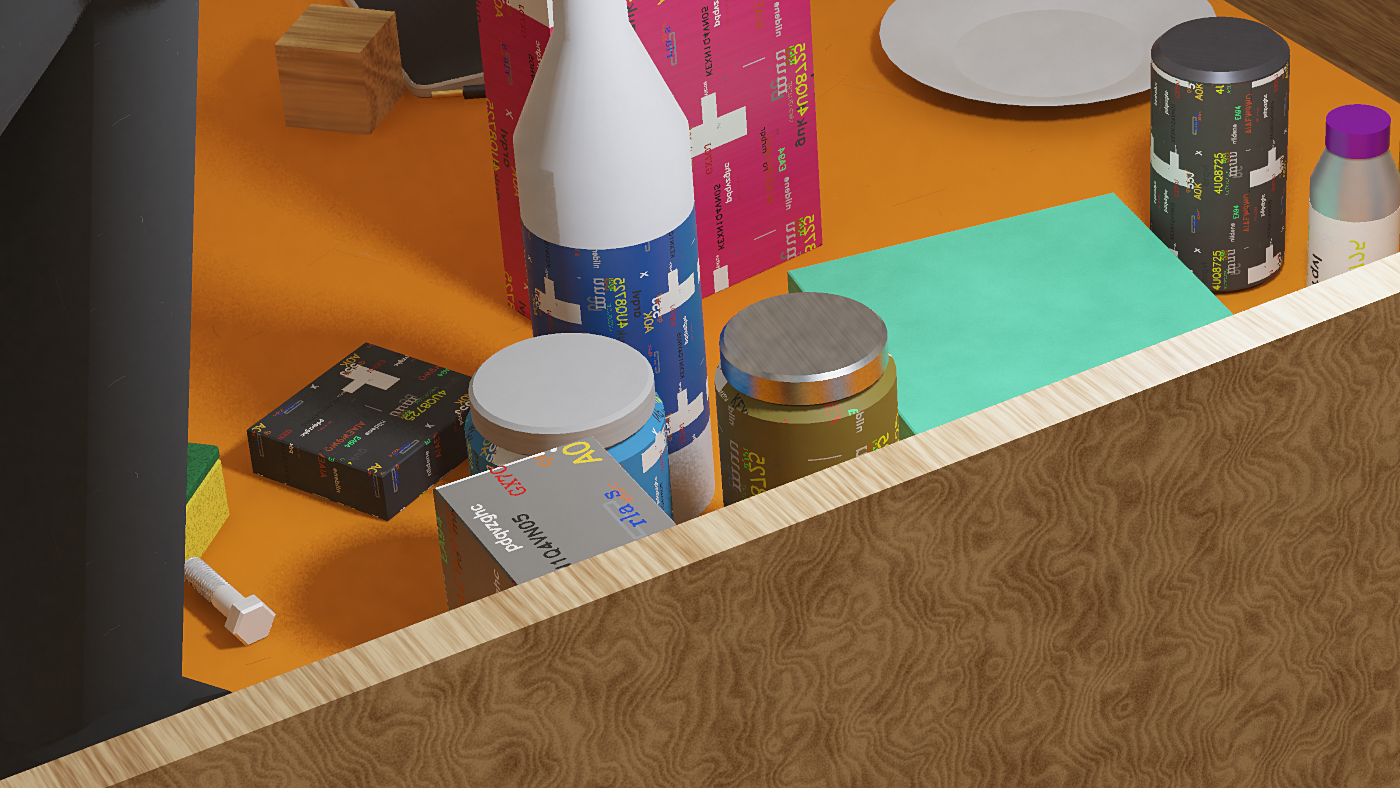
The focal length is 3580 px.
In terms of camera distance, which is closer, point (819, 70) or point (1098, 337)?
point (1098, 337)

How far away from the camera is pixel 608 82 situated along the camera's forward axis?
150.0 centimetres

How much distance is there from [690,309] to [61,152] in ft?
1.41

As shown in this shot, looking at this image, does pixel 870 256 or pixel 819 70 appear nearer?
pixel 870 256

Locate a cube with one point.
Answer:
(340, 69)

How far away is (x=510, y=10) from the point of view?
1.67 metres

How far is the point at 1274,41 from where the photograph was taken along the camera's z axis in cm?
170.7

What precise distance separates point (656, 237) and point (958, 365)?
0.19 m

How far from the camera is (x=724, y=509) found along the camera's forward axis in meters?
1.09

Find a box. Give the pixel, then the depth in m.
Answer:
[367,432], 1.646 m

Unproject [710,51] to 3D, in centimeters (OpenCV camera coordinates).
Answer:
(0.5, -16.4, 171.2)

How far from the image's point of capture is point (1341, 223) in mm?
1677

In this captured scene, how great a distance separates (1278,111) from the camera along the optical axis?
170.4 centimetres

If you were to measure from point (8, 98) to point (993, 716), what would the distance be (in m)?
0.38

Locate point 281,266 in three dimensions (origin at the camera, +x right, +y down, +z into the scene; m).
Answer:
(-0.214, -0.065, 1.831)

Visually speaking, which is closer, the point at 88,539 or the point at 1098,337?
the point at 88,539

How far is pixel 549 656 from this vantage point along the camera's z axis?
3.469 ft

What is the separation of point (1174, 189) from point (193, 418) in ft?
1.59

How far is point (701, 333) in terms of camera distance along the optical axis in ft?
5.19
